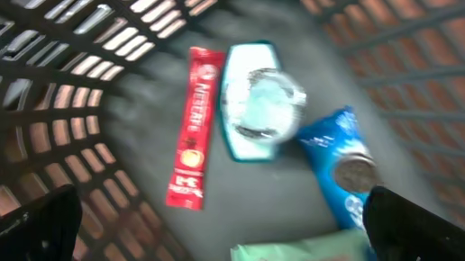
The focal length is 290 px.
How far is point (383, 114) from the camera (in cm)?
28.2
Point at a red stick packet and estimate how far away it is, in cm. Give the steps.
Location: (196, 128)
Opposite edges: (183, 207), (208, 50)
Span in the image = √((208 − 183)² + (207 − 50)²) = 159 px
Real span ≈ 15.6 cm
Depth = focal length × real span / span in the image = 290 × 15.6 / 159 = 28.5 cm
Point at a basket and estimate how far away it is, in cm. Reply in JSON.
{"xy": [37, 72], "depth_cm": 18.2}
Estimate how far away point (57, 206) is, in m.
0.088
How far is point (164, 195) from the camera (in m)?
0.287
